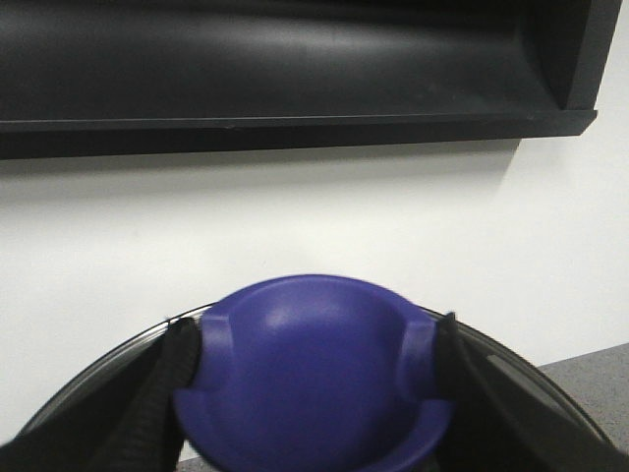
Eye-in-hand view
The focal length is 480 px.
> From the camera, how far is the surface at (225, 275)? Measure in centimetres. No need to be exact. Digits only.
41
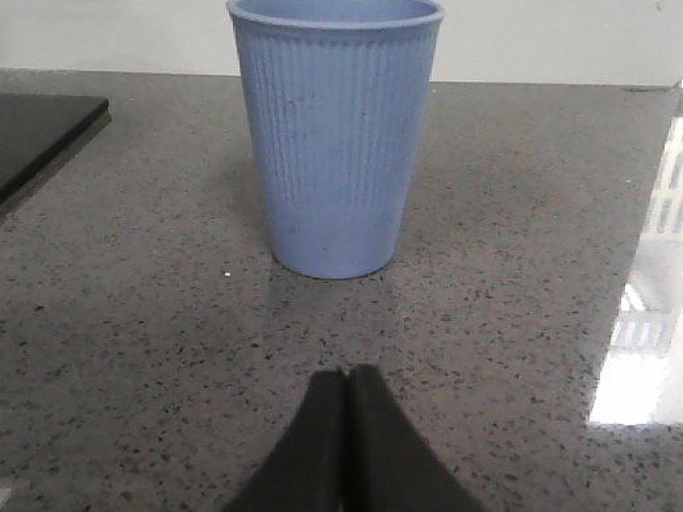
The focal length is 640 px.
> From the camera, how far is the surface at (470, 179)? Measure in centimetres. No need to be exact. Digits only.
38
